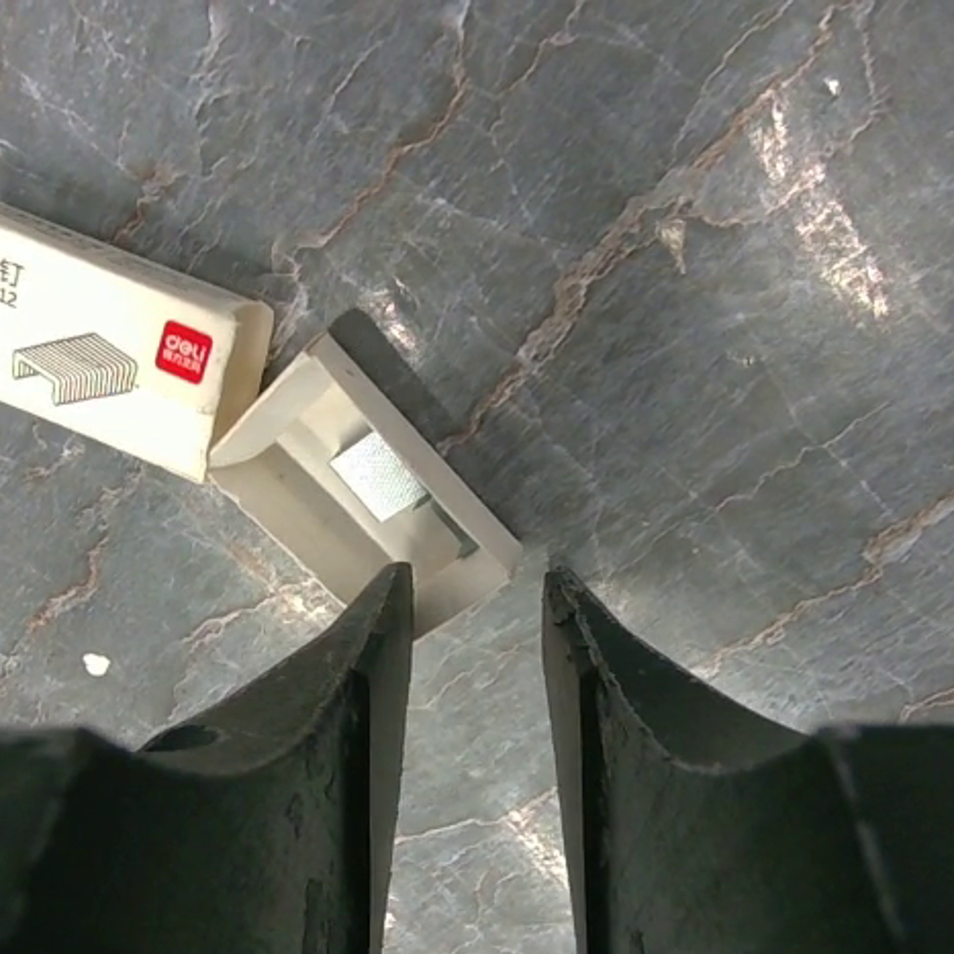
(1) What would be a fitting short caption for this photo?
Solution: Gripper above an open staple box
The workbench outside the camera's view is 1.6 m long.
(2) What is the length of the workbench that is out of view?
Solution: The workbench is 1.6 m long.
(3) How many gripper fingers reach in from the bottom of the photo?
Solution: There are two gripper fingers.
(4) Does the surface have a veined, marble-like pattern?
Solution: Yes, it does.
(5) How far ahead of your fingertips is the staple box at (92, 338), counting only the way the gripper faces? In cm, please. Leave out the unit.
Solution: 2
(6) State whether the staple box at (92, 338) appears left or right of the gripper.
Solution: left
